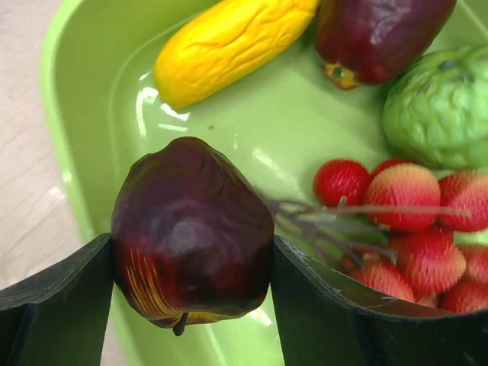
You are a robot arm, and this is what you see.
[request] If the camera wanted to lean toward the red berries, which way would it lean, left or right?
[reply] right
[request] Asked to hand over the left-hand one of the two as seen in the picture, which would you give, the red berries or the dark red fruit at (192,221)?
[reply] the dark red fruit
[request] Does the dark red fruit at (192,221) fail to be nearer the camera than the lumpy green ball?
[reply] no
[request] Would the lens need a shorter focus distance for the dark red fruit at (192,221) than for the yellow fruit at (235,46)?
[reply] yes
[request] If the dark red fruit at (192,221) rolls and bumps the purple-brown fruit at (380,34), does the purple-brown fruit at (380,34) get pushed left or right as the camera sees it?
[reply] right
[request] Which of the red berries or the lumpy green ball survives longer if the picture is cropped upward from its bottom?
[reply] the lumpy green ball
